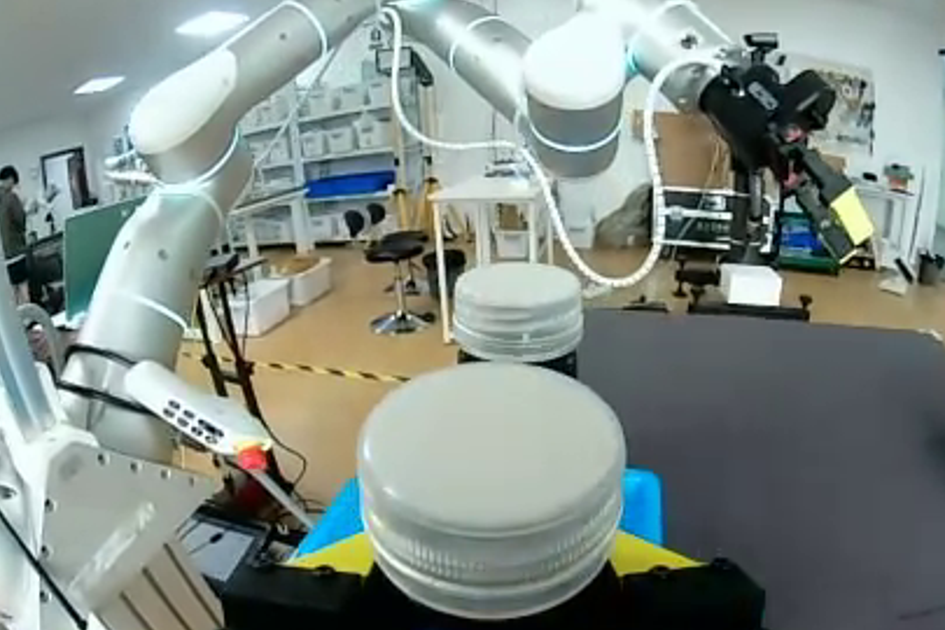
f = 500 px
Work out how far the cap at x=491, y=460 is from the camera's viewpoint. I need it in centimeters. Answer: 7.5 centimeters.
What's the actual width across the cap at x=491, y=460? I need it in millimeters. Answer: 40 millimeters.
